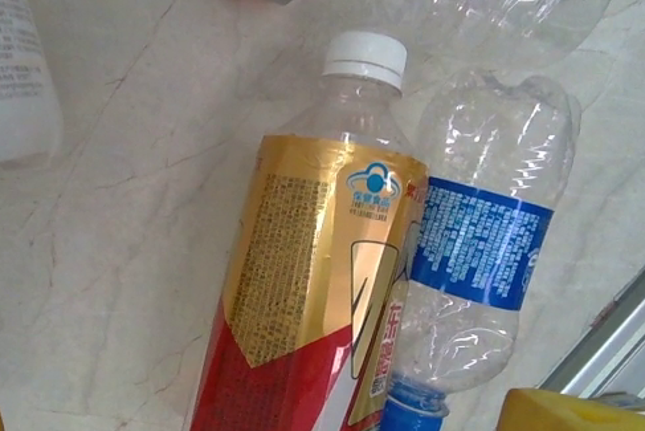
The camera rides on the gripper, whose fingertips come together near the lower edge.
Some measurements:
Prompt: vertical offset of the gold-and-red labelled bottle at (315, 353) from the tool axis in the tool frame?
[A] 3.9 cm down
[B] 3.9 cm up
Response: A

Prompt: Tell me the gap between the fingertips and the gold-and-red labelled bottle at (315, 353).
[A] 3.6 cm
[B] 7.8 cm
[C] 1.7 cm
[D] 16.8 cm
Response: B

